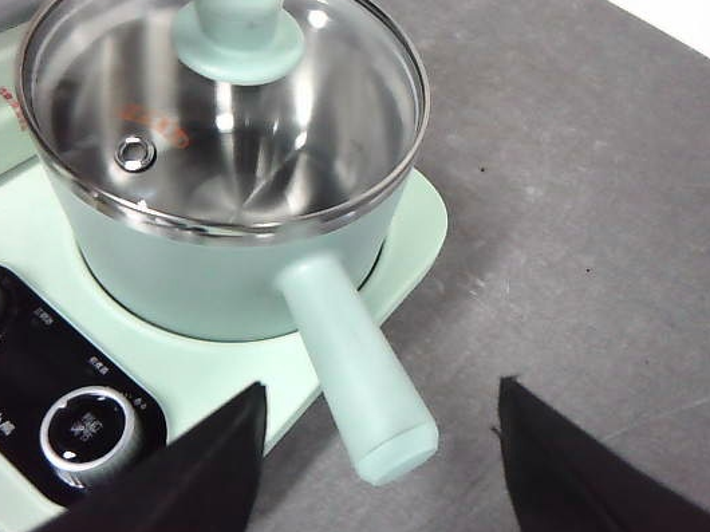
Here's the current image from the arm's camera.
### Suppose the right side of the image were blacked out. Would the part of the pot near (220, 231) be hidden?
no

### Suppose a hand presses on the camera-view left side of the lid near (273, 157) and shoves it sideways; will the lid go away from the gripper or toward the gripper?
toward the gripper

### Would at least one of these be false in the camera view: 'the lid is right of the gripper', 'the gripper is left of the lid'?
yes

